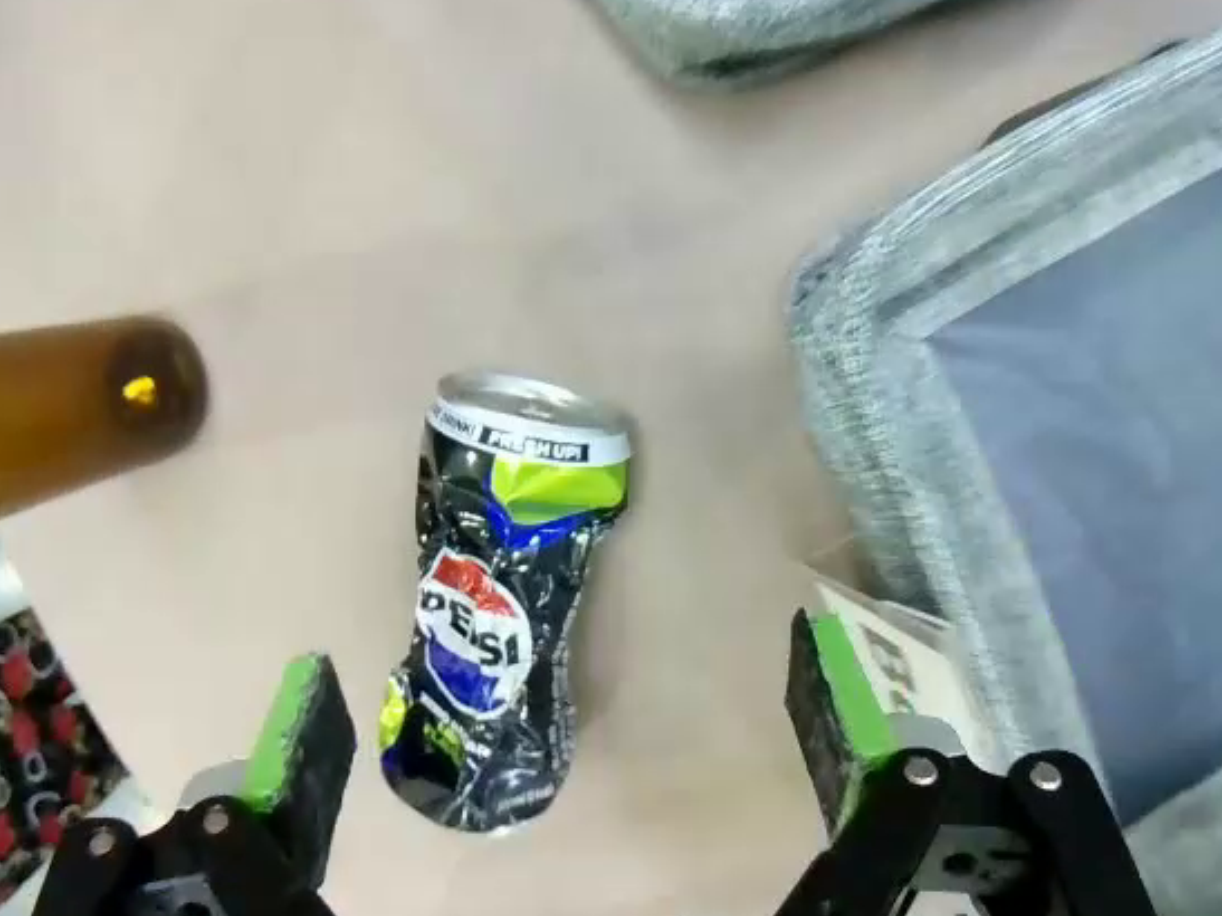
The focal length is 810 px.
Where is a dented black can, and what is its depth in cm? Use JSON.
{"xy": [499, 608], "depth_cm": 21.3}
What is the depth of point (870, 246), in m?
0.147
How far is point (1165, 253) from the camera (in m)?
0.189
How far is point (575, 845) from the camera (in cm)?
27.7
